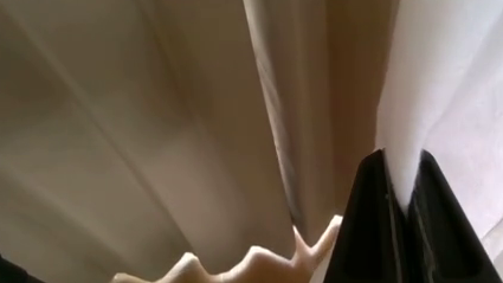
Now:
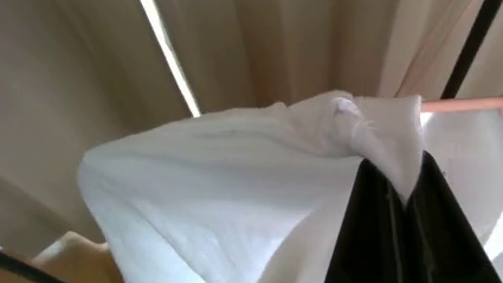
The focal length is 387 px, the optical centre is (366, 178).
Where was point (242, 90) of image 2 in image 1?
[321, 91]
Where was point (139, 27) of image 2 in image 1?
[227, 20]
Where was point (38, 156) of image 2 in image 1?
[99, 188]
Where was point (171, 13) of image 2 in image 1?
[264, 0]
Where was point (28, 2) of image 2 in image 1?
out of view
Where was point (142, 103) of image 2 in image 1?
[217, 114]
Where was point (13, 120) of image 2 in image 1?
[78, 146]
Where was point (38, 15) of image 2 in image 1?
[119, 14]
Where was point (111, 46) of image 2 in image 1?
[193, 47]
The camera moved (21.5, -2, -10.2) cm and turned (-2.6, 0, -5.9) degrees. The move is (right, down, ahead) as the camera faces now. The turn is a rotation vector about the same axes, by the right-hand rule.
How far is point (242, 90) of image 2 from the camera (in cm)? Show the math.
Same point in image 1: (321, 91)
Lens distortion: small
With the camera's turn undone = (321, 91) rotated by (2.6, 0, 5.9) degrees = (331, 68)
Parallax in x = 331 - 242 = 89 px
Pixels from centre = 331 - 366 = -35 px
Depth = (focal length × move right - pixels from centre × move ahead) / parallax = (387 × 21.5 - (-35) × (-10.2)) / 89 = (8320.5 - 357) / 89 = 7963.5 / 89 = 89.5 cm
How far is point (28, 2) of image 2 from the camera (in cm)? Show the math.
Same point in image 1: out of view, so can't triangulate
Depth by eye ≈ 59.5 cm
